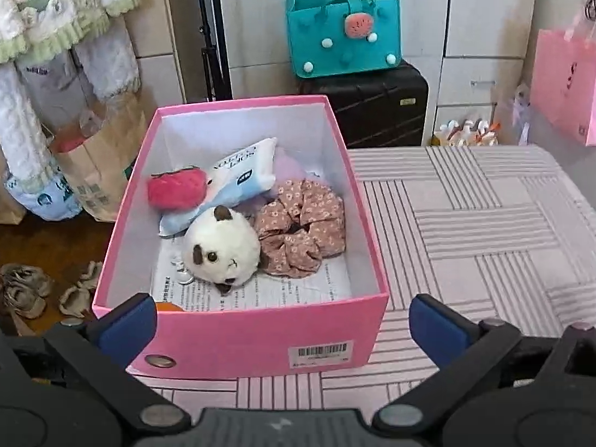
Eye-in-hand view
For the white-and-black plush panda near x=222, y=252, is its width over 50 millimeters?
yes
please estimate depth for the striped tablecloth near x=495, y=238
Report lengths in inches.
That's 16.8 inches.
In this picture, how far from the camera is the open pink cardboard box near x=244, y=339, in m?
Close to 0.276 meters.
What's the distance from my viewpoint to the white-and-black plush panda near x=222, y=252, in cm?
Depth: 35.4 centimeters.
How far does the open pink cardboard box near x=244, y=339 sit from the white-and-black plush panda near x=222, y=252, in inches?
About 3.8 inches apart.
